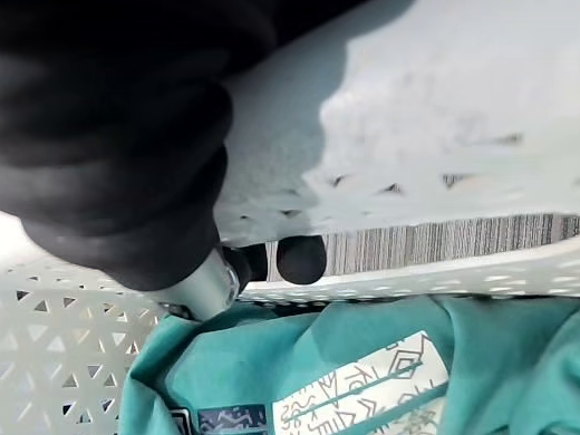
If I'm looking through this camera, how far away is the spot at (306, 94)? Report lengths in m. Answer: 0.054 m
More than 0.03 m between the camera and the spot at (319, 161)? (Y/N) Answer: Y
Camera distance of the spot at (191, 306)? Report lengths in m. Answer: 0.090 m
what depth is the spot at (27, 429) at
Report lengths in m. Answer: 0.163 m
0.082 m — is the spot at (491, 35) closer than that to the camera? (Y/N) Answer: Y
